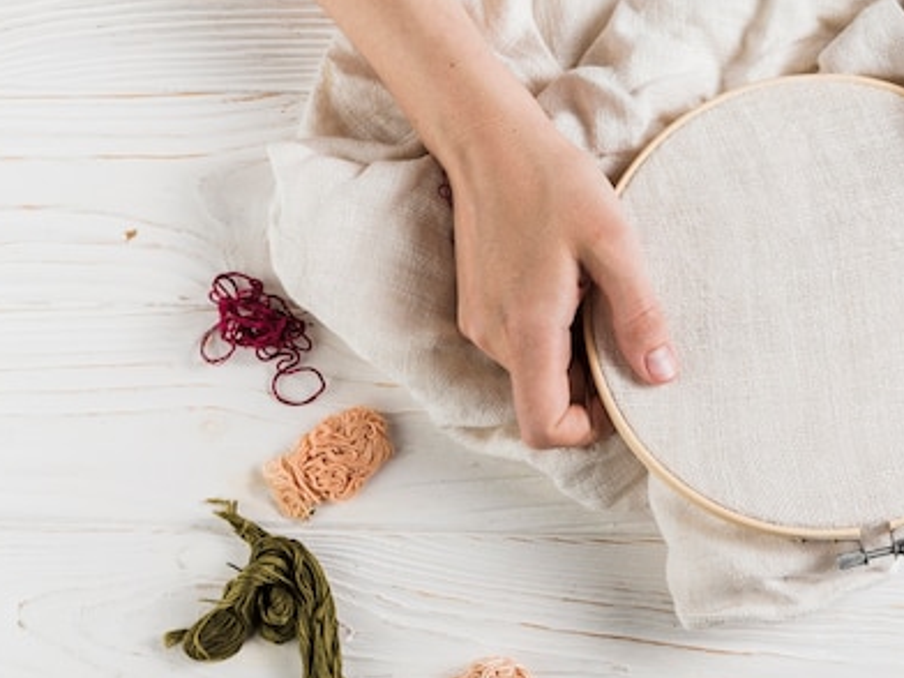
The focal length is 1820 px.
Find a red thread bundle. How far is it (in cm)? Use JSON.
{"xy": [259, 330], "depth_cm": 82.8}
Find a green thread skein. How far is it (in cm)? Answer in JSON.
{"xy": [277, 616], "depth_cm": 80.0}
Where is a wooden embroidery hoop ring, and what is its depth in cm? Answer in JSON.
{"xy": [672, 393], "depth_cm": 73.8}
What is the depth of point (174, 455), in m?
0.833
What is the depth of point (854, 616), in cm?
80.5
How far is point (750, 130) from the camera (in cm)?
75.5
